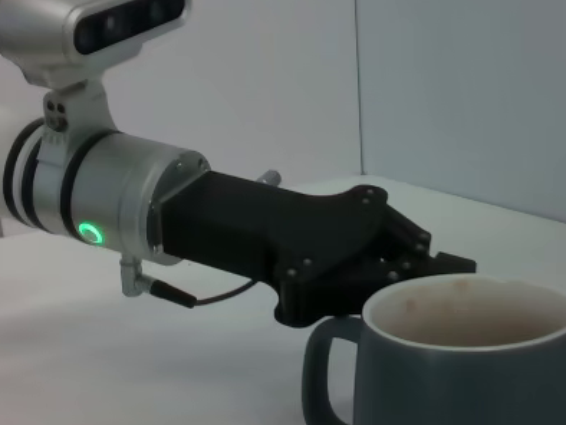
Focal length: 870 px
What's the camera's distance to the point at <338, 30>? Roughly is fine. approx. 97 cm
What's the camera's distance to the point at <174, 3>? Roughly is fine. approx. 45 cm
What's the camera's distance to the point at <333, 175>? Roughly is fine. approx. 101 cm
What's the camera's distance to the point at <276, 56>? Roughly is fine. approx. 94 cm
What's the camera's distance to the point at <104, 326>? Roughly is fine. approx. 60 cm
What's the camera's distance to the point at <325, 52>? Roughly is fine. approx. 97 cm
